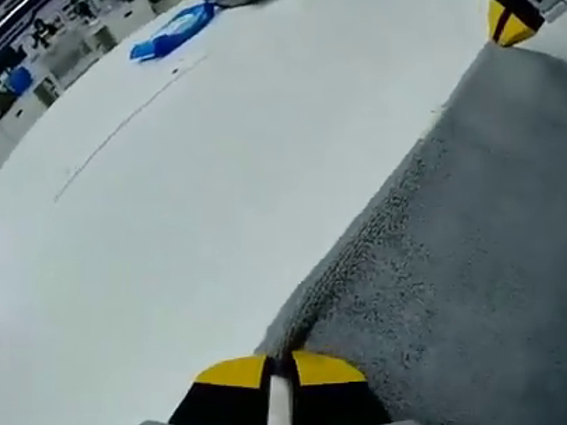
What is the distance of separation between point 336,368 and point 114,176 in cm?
27.3

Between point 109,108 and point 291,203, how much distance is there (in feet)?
1.236

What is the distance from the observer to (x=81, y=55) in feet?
5.576

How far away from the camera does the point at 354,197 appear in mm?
168

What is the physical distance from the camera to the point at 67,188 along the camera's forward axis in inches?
11.59

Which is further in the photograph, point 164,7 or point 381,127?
point 164,7

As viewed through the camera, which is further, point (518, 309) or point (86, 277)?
point (86, 277)

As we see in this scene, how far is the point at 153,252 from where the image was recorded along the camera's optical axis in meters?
0.192

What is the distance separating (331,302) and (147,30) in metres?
0.865

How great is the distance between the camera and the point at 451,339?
0.102m

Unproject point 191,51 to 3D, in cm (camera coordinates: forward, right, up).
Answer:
(39.8, -14.5, 25.2)

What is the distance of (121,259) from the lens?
19.9 cm

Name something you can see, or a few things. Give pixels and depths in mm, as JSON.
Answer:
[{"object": "white table", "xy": [175, 200], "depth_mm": 212}]

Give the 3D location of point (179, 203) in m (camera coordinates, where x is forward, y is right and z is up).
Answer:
(0.209, -0.076, 0.007)

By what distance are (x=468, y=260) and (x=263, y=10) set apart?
19.17 inches

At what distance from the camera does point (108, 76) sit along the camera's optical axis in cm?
51.0

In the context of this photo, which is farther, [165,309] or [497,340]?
[165,309]

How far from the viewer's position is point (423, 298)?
0.379 ft
